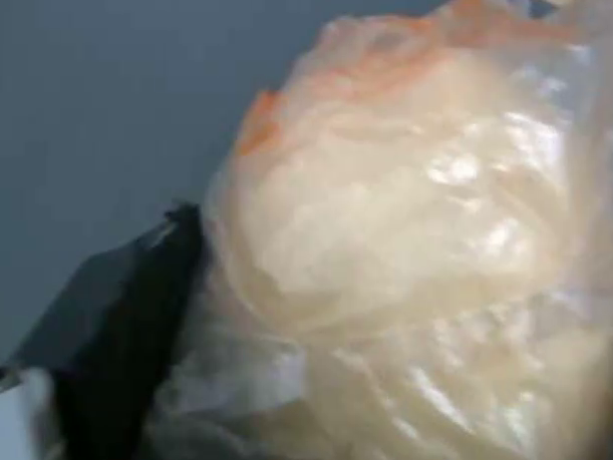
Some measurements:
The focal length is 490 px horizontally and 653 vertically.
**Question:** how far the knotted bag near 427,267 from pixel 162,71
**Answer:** ~11.1 cm

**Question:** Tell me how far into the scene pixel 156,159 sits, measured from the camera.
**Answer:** ~14.2 cm

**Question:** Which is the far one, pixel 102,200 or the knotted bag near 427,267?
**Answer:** pixel 102,200

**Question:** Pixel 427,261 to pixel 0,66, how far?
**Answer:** ~14.4 cm

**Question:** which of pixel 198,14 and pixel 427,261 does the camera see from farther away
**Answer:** pixel 198,14

